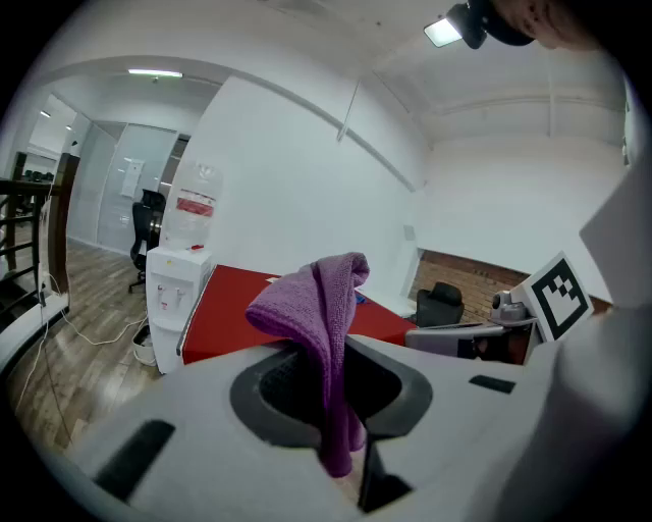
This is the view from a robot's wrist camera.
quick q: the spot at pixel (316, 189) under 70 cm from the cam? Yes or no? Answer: no
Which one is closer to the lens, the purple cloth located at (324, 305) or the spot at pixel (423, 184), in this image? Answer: purple cloth located at (324, 305)
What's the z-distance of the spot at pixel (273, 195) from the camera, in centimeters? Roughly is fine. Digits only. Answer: 101
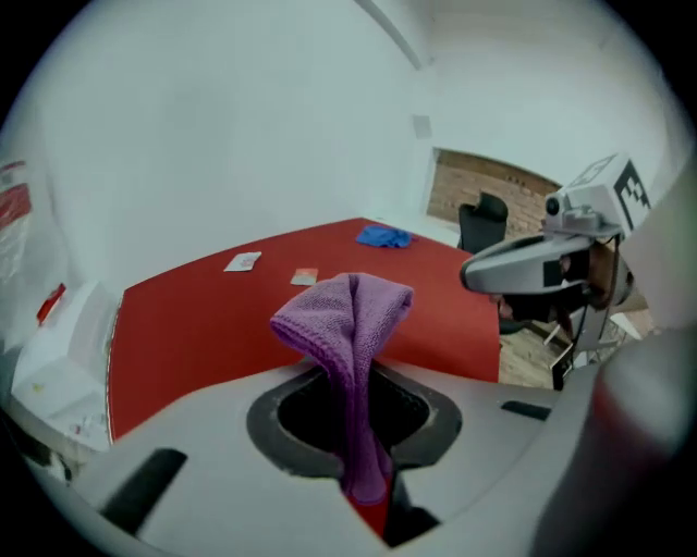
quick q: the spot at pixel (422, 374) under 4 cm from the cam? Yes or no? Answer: no
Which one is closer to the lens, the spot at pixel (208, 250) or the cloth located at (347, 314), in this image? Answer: cloth located at (347, 314)
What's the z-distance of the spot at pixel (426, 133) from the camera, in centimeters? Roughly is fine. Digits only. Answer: 117
